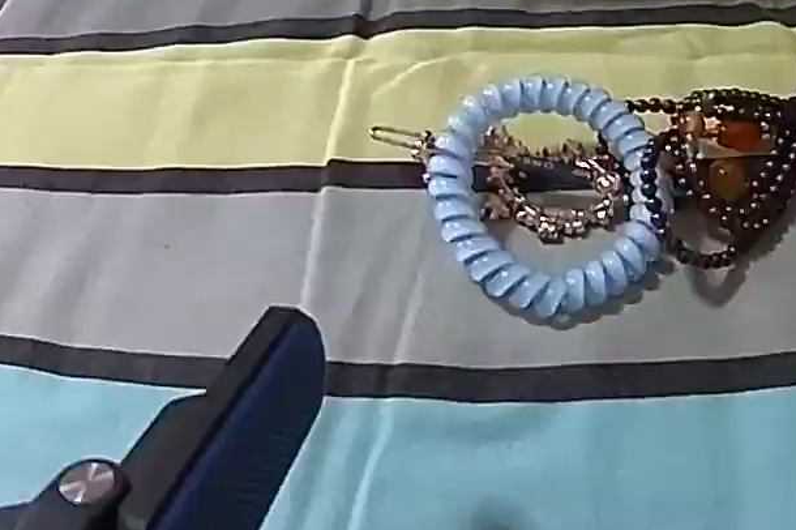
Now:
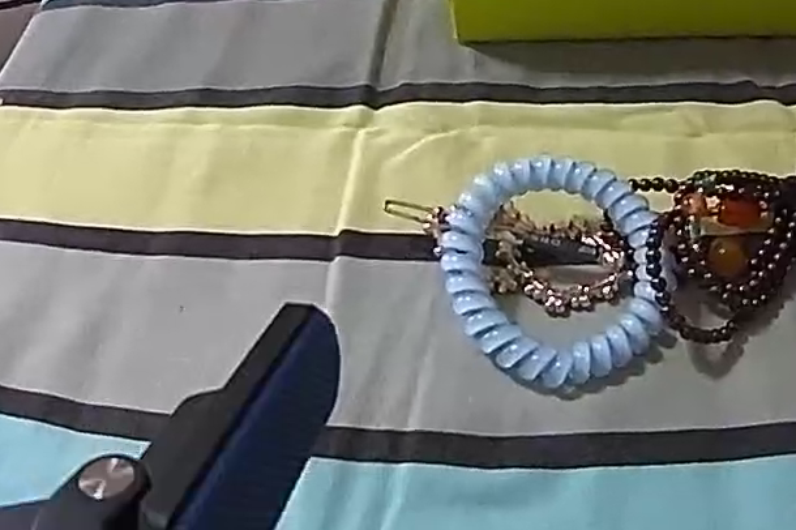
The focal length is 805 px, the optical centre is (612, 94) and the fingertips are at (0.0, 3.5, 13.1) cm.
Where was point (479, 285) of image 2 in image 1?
[469, 210]
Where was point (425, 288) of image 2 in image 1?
[414, 217]
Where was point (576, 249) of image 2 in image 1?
[569, 173]
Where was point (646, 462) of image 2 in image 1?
[643, 395]
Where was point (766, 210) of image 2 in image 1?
[768, 132]
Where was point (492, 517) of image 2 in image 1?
[483, 454]
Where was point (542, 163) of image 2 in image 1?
[533, 83]
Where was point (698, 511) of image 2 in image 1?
[698, 446]
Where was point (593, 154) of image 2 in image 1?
[587, 75]
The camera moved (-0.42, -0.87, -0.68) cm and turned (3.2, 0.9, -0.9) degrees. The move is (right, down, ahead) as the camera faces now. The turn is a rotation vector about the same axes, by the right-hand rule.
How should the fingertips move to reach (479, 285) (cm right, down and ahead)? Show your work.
Match in image 1: (469, 210)
Lens distortion: too large to triangulate
Estimated depth ≈ 17.5 cm
Right of the camera ≈ -3.0 cm
Down from the camera ≈ 4.3 cm
From the fingertips = (right, down, depth) - fingertips = (-3.0, 4.3, 17.5) - (0.0, 3.5, 13.1) = (-3.0, 0.8, 4.4) cm
Is that point where the fingertips would close? no
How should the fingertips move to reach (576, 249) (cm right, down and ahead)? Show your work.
Match in image 1: (569, 173)
Lens distortion: small
With the camera's turn undone = (569, 173) rotated by (-3.2, -0.9, 0.9) degrees = (554, 218)
Shift in y = 218 - 249 = -31 px
Pixels from centre = 218 - 94 = 124 px
Depth = (focal length × move down - pixels from centre × move ahead) / shift = (805 × (-0.87) - 124 × (-0.68)) / (-31) = (-700.35 - (-84.32)) / (-31) = -616.03 / (-31) = 19.9 cm
Right of the camera = (x - centre x) × depth / focal length = (576 - 612) × 19.9 / 805 = -0.9 cm
Down from the camera = (y - centre y) × depth / focal length = (249 - 94) × 19.9 / 805 = 3.8 cm
From the fingertips = (right, down, depth) - fingertips = (-0.9, 3.8, 19.9) - (0.0, 3.5, 13.1) = (-0.9, 0.3, 6.8) cm
Is that point where the fingertips would close? no
